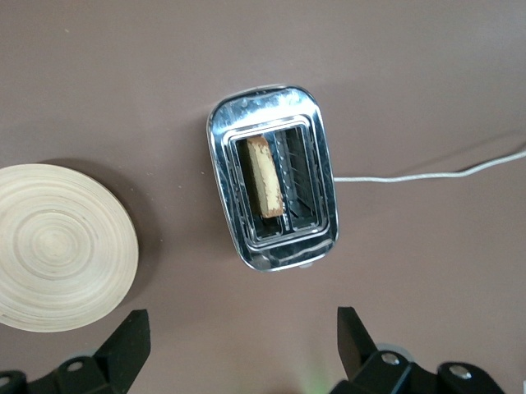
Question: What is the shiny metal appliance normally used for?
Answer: Toasting bread

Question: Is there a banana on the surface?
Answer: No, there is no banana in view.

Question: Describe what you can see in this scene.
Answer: A shiny metal appliance with two slots sits on a plain brownish surface, with a piece of bread in one slot and a pale cord running off to the right. A round, cream-coloured item with a ringed pattern is partly visible on the left. Two black gripper fingers reach in from the bottom edge.

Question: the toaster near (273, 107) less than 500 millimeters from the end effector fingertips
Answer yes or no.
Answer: Yes.

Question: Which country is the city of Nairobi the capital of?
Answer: Nairobi is the capital of Kenya.

